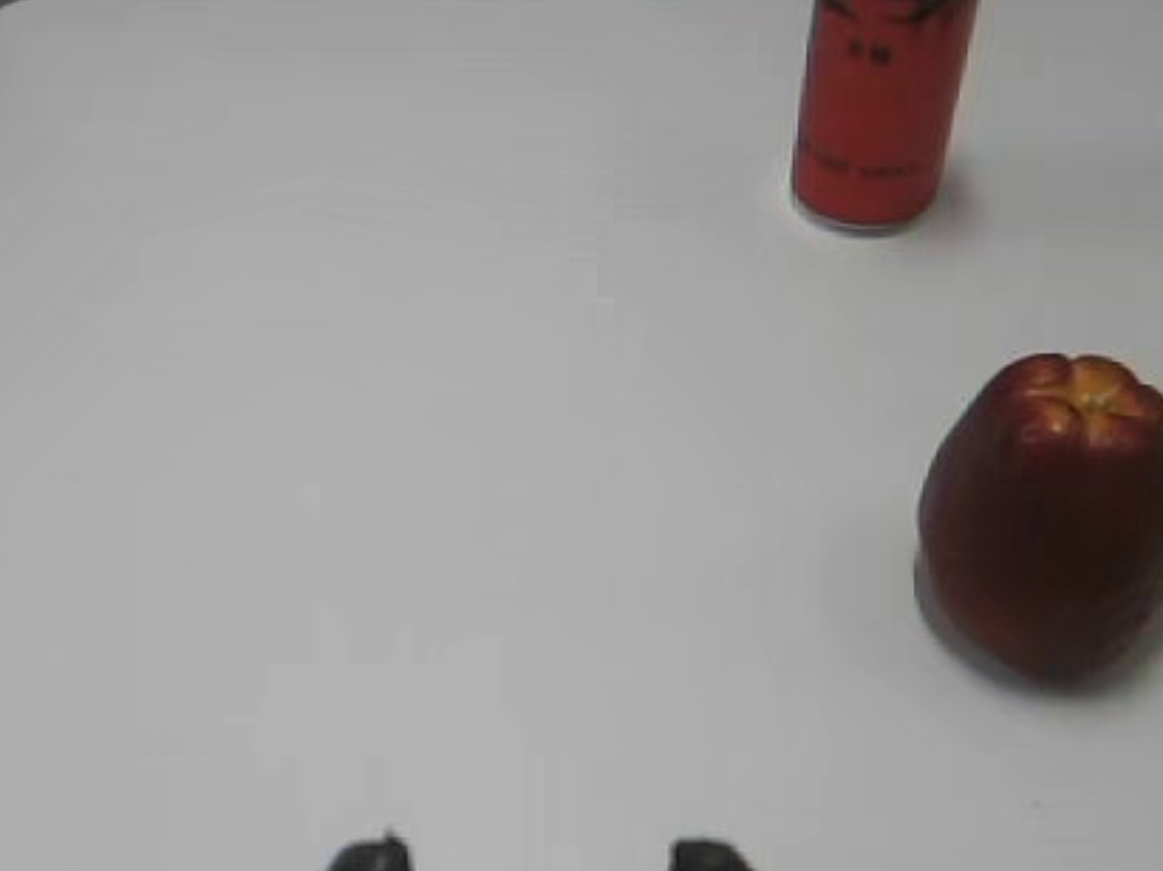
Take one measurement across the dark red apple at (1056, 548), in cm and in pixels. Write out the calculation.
True size: about 9.0 cm
Opposite edges: (1051, 688), (1065, 354)
Apparent size = sqrt((1065 - 1051)^2 + (688 - 354)^2) = 334 px
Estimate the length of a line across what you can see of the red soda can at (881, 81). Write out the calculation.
True size: about 5.2 cm
Opposite edges: (805, 73), (959, 90)
Apparent size = sqrt((959 - 805)^2 + (90 - 73)^2) = 155 px
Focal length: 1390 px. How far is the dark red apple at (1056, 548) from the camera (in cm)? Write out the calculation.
Depth = focal length * true size / apparent size = 1390 * 9.0 / 334 = 37.5 cm
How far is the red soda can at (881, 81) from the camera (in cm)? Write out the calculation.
Depth = focal length * true size / apparent size = 1390 * 5.2 / 155 = 46.6 cm
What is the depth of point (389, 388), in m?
0.462
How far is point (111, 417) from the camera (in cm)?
45.6
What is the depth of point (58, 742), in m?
0.377
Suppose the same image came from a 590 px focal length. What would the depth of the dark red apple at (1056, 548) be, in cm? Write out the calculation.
Depth = focal length * true size / apparent size = 590 * 9.0 / 334 = 15.9 cm
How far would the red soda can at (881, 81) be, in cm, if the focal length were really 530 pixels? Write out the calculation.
Depth = focal length * true size / apparent size = 530 * 5.2 / 155 = 17.8 cm
